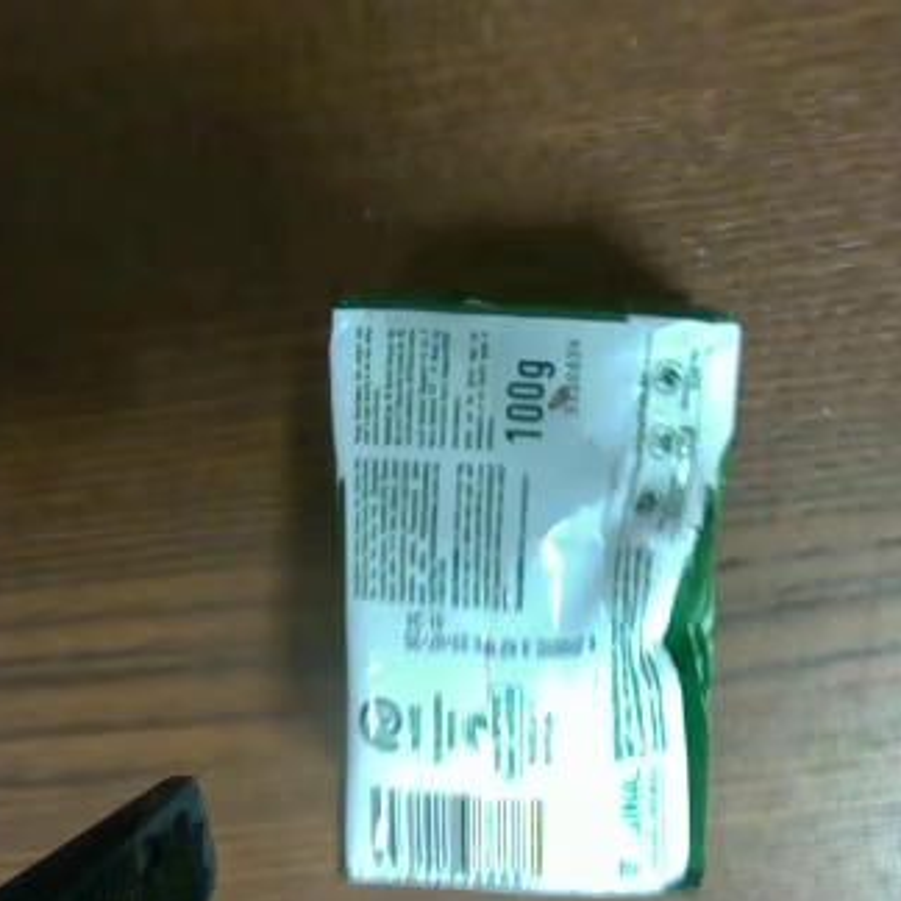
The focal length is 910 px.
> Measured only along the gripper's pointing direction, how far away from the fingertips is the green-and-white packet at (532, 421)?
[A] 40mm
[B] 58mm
[A]
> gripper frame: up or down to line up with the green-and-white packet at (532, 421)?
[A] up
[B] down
[A]
